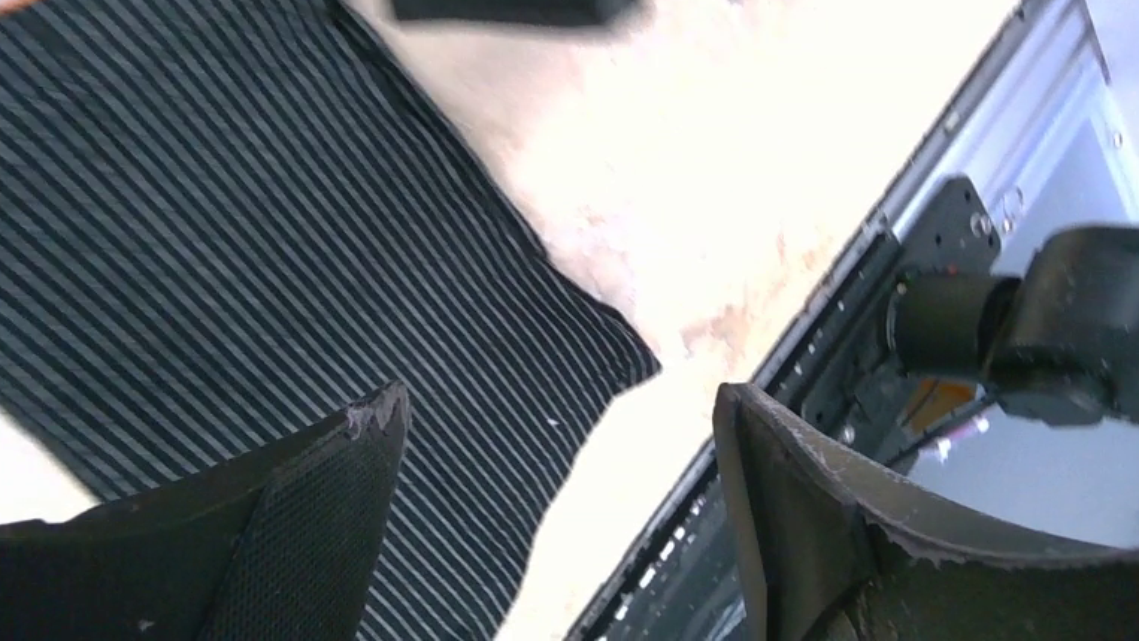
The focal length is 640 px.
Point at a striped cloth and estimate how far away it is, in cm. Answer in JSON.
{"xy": [253, 248], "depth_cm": 21.8}
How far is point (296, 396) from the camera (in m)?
0.23
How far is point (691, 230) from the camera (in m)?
0.32
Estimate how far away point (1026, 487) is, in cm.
47.8
